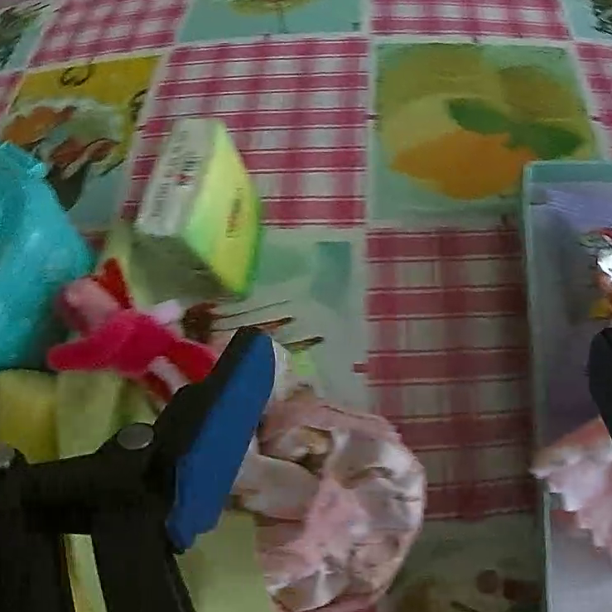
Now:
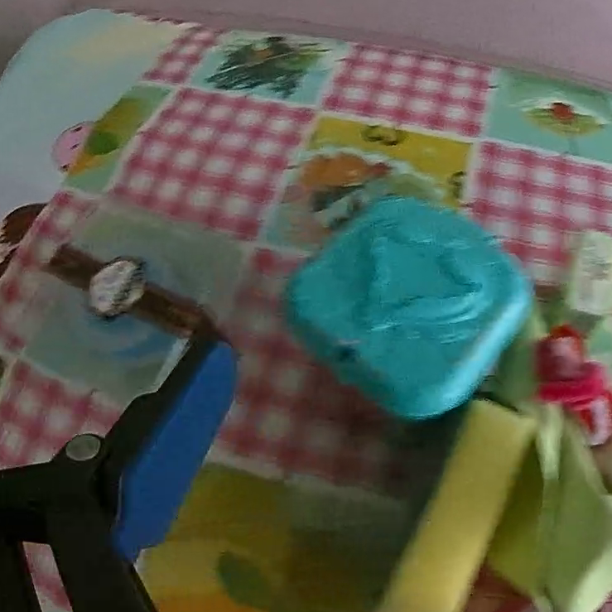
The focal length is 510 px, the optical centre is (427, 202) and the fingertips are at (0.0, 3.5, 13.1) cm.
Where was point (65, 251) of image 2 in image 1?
out of view
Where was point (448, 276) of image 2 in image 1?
out of view
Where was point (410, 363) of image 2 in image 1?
out of view
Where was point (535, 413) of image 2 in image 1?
[61, 385]
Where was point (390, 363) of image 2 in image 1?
out of view
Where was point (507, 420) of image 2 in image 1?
[26, 397]
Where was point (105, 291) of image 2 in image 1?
out of view
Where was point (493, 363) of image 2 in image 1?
[10, 322]
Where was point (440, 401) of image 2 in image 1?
out of view
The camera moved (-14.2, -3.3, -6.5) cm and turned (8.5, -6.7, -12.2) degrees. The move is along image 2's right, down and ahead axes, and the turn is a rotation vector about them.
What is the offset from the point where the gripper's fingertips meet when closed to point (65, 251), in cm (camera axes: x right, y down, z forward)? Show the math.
Same point in image 1: out of view, so can't triangulate
Estimated depth ≈ 20.7 cm
Right of the camera ≈ -18.1 cm
Down from the camera ≈ 2.4 cm
From the fingertips = (right, down, depth) - fingertips = (-18.1, 2.4, 20.7) - (0.0, 3.5, 13.1) = (-18.1, -1.1, 7.6) cm
Between the fingers? no
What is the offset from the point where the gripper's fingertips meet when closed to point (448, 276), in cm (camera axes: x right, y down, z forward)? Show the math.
Same point in image 1: out of view, so can't triangulate
Estimated depth ≈ 19.3 cm
Right of the camera = (x - centre x) · depth / focal length = (448 - 427) · 19.3 / 510 = 0.8 cm
Down from the camera = (y - centre y) · depth / focal length = (276 - 202) · 19.3 / 510 = 2.8 cm
From the fingertips = (right, down, depth) - fingertips = (0.8, 2.8, 19.3) - (0.0, 3.5, 13.1) = (0.8, -0.7, 6.2) cm
Between the fingers? no
